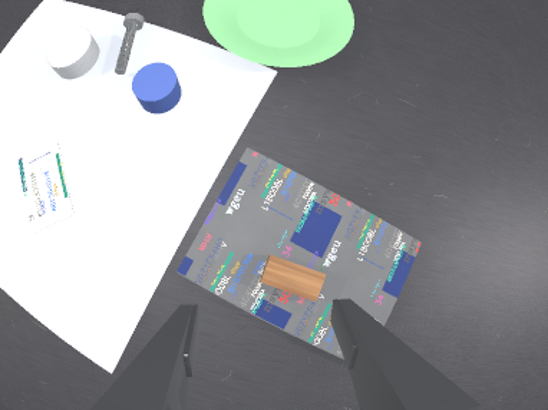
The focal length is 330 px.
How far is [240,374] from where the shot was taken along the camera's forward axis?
26.2 cm

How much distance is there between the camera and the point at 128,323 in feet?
0.854

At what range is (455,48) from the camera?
0.349m

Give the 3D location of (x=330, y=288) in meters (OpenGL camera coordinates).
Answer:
(0.048, -0.070, -0.271)

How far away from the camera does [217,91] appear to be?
30.8cm

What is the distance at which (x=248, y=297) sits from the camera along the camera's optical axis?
0.866 feet

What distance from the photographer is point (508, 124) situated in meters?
0.336

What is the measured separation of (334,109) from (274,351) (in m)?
0.232

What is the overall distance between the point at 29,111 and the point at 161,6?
0.641 ft

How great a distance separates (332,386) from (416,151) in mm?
239

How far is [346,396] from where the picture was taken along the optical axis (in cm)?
26.5

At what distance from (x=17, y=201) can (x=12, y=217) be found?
0.059 feet

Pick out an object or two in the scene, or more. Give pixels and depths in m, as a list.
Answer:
- cylinder [157,88]: 0.275 m
- bolt [132,27]: 0.299 m
- book [300,234]: 0.277 m
- block [293,278]: 0.254 m
- plate [279,15]: 0.327 m

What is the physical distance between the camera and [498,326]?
28.9cm

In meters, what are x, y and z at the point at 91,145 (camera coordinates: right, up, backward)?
(-0.178, 0.059, -0.287)
